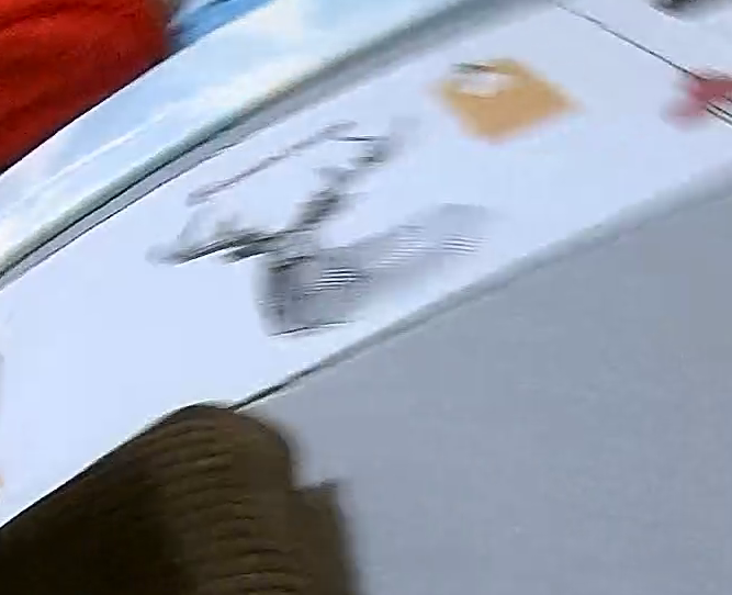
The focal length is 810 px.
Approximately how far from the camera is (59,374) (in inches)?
20.43

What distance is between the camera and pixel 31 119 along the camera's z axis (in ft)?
3.008

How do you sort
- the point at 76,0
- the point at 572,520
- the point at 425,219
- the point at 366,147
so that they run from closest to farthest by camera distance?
the point at 572,520 < the point at 425,219 < the point at 366,147 < the point at 76,0

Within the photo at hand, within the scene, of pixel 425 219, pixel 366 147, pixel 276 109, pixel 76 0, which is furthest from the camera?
pixel 76 0

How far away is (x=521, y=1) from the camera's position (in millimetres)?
692

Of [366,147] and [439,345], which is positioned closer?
[439,345]

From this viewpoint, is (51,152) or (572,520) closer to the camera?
(572,520)

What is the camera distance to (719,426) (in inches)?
11.00

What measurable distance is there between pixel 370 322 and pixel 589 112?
20.1 centimetres

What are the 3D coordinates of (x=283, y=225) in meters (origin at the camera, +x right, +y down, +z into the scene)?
(-0.053, -0.047, 0.534)

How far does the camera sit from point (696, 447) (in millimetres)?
276

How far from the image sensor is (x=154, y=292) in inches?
21.41

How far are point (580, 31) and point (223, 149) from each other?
0.998 ft

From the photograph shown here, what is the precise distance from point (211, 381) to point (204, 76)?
52.3 centimetres

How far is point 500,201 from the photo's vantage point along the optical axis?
0.453 m

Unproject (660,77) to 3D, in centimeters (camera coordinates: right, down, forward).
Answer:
(18.2, -14.7, 49.5)

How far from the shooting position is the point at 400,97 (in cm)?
62.3

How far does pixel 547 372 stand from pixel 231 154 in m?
0.414

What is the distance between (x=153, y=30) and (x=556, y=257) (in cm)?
70.6

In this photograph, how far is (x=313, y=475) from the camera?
0.346 metres

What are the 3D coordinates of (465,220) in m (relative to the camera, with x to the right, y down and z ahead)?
(0.054, -0.043, 0.453)

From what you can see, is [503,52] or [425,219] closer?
[425,219]

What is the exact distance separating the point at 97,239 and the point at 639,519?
20.82 inches
